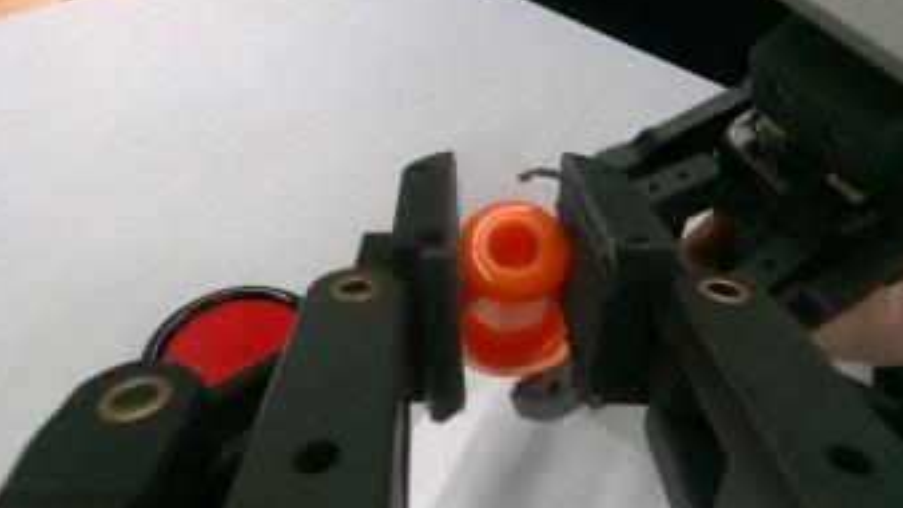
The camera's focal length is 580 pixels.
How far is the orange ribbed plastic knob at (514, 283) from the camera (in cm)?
10.5
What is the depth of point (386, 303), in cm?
7.2
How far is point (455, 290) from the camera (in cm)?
8.1
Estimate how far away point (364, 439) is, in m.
0.053
